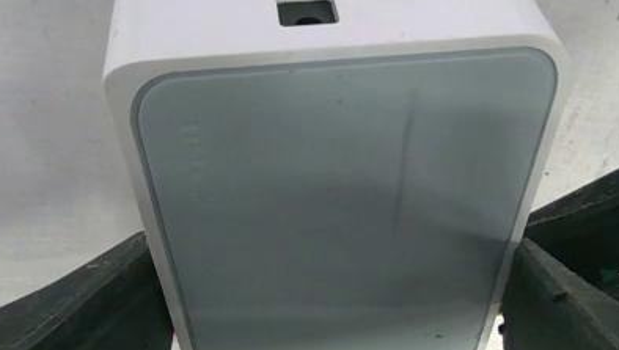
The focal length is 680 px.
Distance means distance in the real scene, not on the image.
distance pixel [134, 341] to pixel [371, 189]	5.0 centimeters
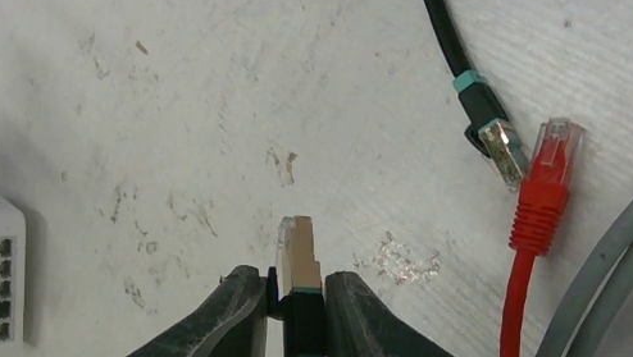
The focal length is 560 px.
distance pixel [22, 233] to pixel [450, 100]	30.2 centimeters
